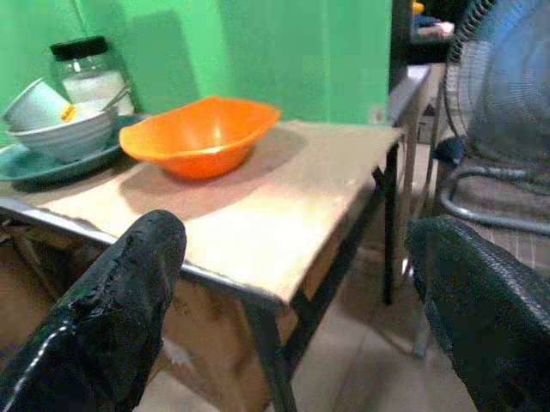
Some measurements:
> Given 0.3 meters, is the teal plate at [39, 161] nearer the camera than that?
No.
> How much extra depth does the surface at [102, 67] have over the orange bowl at [199, 135]? A rough figure will do.
~0.14 meters.
> distance camera the small tan side table at [284, 215]
A rough figure will do.
~0.34 meters.
> What is the distance between the surface at [97, 93] and the small tan side table at [284, 215], measured point to point? A rough figure will do.
~0.52 meters.
